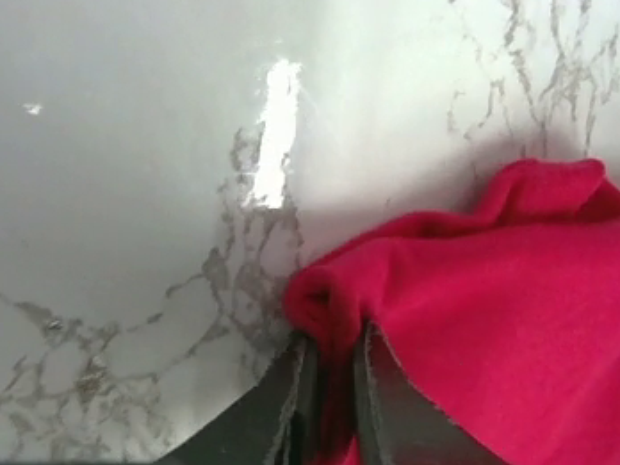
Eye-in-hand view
[request] If I'm looking through this camera, how far away is the point at (515, 205)?
[reply] 173 millimeters
[request] Find the depth of the point at (480, 316).
[reply] 170 millimeters
[request] Please report the distance between the lens and the point at (141, 287).
[reply] 122 millimeters
[request] Measured from the camera, is the point at (521, 232) farther than the point at (61, 369)? (yes/no)
[reply] yes
